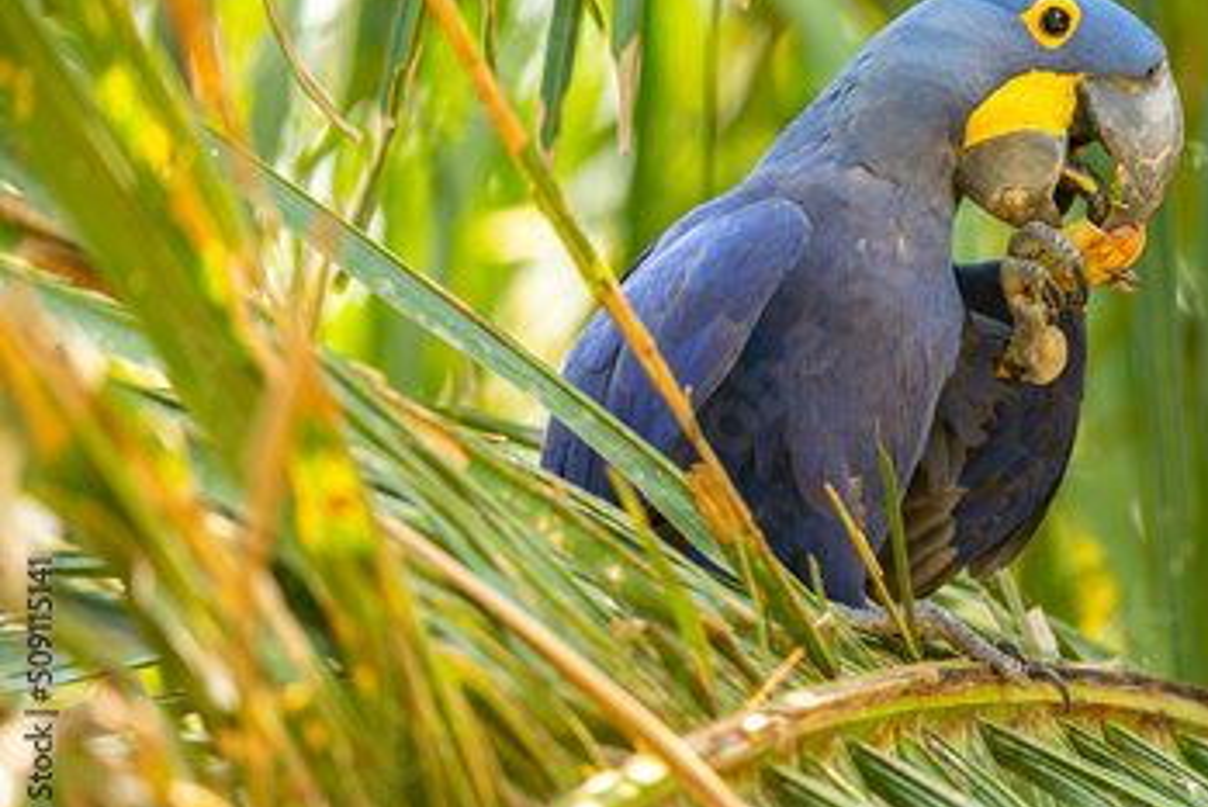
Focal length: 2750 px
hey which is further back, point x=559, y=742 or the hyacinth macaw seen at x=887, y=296 The hyacinth macaw seen at x=887, y=296.
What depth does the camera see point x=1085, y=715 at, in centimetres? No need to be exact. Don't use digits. One hundred eight centimetres.
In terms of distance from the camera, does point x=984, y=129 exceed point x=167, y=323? Yes.
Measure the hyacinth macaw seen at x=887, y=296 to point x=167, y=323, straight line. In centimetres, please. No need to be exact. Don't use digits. Fifty-eight centimetres.
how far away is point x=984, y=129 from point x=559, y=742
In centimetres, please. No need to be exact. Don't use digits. Fifty-seven centimetres.
